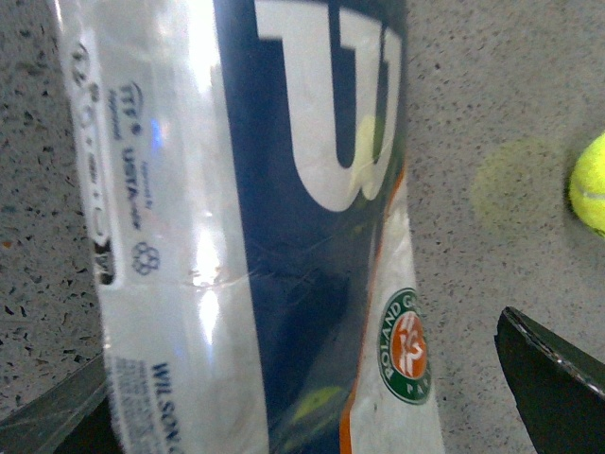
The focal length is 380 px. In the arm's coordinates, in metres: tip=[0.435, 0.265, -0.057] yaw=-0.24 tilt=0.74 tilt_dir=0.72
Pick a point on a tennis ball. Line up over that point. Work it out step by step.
Tennis ball: at (587, 182)
Spot straight below the gripper: (272, 299)
Offset right in the image ~ 0.164 m
Offset up in the image ~ 0.055 m
Image right, in the arm's axes = (cos(yaw), sin(yaw)) = (cos(-0.24), sin(-0.24)) = (0.971, -0.238)
Image up, in the arm's axes = (-sin(yaw), cos(yaw)) = (0.238, 0.971)
Move = offset right * image right + offset up * image up = 0.164 * (0.971, -0.238) + 0.055 * (0.238, 0.971) = (0.172, 0.014) m
Target = tip + move = (0.435, 0.265) + (0.172, 0.014) = (0.607, 0.279) m
Distance to move = sqrt(0.172**2 + 0.014**2) = 0.173 m
Lined up before moving (within 0.02 m)? 0.173 >= 0.02, so no
